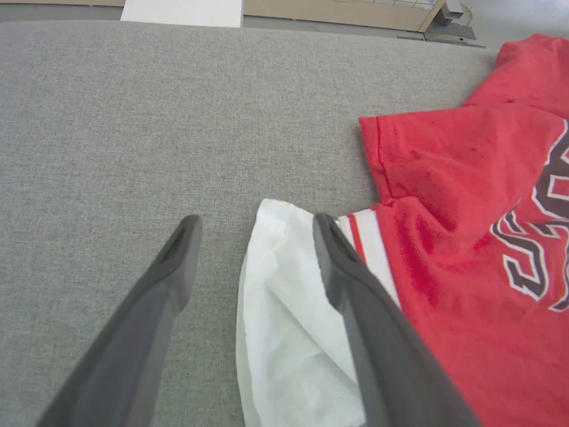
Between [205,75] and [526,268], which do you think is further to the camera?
[205,75]

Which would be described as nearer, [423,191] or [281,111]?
[423,191]

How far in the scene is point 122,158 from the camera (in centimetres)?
17.0

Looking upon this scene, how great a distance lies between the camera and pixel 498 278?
17.6 cm

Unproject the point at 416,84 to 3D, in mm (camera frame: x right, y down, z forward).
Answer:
(101, -99, 230)

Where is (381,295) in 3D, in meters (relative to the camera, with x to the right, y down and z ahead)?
(0.024, 0.021, 0.077)

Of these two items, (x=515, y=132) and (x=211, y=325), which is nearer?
(x=211, y=325)

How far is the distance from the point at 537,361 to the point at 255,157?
195 millimetres

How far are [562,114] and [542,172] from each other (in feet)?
0.220

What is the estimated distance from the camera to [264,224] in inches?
6.57

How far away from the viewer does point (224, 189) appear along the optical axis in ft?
0.567

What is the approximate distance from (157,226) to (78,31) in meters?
0.186

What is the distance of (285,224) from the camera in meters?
0.170

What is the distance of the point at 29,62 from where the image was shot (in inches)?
7.34

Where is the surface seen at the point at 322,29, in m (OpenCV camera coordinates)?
(0.096, -0.466, 0.725)

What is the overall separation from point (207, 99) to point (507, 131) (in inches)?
7.94

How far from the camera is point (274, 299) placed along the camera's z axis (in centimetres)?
15.8

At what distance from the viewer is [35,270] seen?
0.469 ft

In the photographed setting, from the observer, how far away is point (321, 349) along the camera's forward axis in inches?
6.10

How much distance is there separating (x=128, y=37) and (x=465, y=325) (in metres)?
0.300

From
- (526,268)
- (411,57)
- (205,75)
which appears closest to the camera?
(526,268)

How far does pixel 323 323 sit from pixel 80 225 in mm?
146

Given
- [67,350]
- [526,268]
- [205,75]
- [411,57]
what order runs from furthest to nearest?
[411,57], [205,75], [526,268], [67,350]
